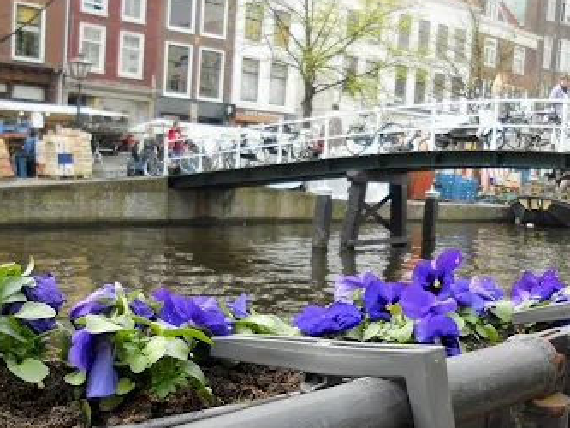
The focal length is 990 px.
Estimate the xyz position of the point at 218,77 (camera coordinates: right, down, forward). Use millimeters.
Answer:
(-2244, -4601, 34215)

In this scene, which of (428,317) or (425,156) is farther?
(425,156)

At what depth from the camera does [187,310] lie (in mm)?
2102

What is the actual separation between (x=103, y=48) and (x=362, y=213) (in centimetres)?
1481

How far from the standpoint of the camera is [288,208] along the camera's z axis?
23.6m

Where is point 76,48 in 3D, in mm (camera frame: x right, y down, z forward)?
(-6283, -4964, 30812)

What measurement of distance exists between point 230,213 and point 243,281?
9.96 metres

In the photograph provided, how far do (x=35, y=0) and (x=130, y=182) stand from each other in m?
11.1

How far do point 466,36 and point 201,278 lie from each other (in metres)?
29.6

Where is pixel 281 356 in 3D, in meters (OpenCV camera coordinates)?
(0.00, 0.19, 1.28)

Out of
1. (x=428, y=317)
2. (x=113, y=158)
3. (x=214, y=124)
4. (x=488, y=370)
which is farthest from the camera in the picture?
(x=214, y=124)

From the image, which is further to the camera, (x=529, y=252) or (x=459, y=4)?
(x=459, y=4)

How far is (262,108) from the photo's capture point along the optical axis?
35.3 m

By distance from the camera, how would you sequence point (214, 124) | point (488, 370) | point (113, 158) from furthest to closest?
point (214, 124) → point (113, 158) → point (488, 370)

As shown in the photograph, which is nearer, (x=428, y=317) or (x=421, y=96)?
(x=428, y=317)

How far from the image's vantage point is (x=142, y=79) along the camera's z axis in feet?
106

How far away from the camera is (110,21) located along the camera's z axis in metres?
31.6

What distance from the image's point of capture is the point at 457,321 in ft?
8.55

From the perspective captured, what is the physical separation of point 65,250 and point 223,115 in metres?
19.5

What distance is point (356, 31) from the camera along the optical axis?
2943 centimetres

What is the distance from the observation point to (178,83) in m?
33.3

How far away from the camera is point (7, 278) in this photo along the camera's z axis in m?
2.10

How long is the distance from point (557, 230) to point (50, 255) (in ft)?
52.0
